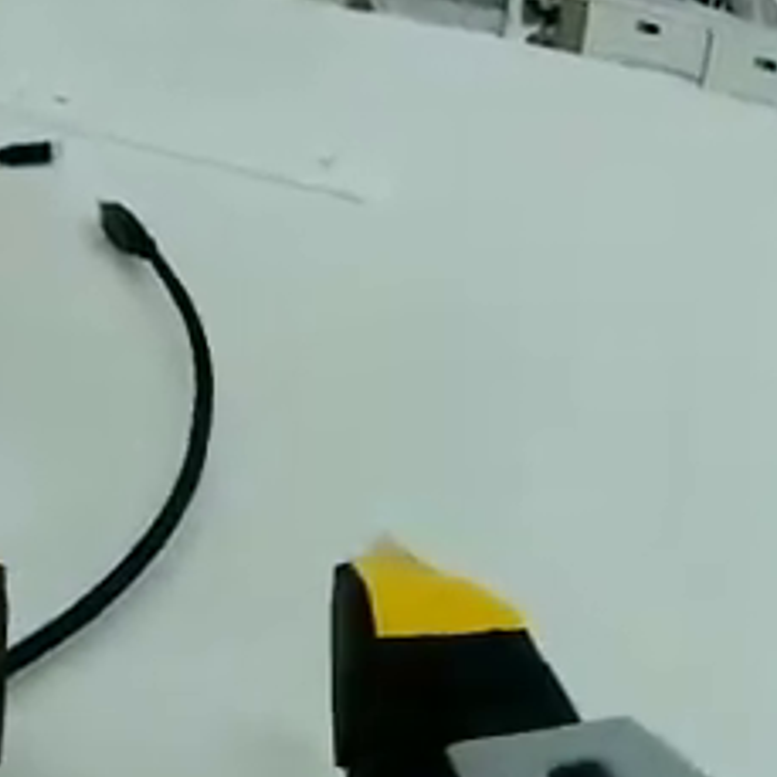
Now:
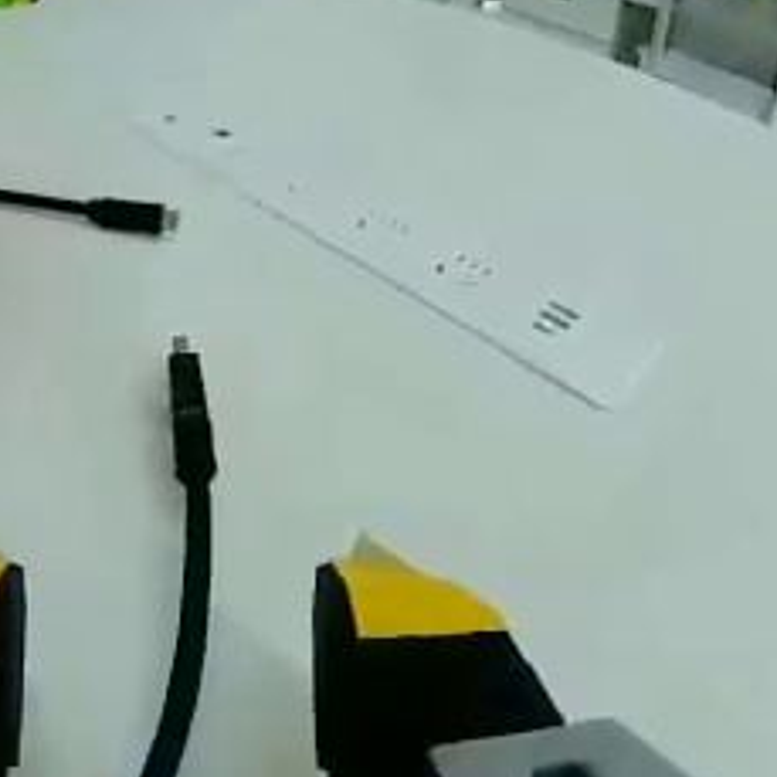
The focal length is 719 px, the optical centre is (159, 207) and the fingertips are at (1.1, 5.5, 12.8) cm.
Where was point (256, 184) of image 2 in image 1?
[102, 128]
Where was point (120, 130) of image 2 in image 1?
out of view
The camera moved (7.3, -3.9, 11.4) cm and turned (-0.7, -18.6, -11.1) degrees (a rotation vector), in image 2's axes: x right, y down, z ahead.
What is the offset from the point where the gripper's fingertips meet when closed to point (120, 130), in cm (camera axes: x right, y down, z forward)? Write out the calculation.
In image 1: out of view, so can't triangulate
Estimated depth ≈ 37.1 cm
Right of the camera = (x - centre x) * depth / focal length = (120 - 159) * 37.1 / 719 = -2.0 cm
Down from the camera = (y - centre y) * depth / focal length = (130 - 207) * 37.1 / 719 = -4.0 cm
Offset = (right, down, depth) - fingertips = (-2.0, -4.0, 37.1) - (1.1, 5.5, 12.8) = (-3.1, -9.5, 24.3) cm
Between the fingers? no
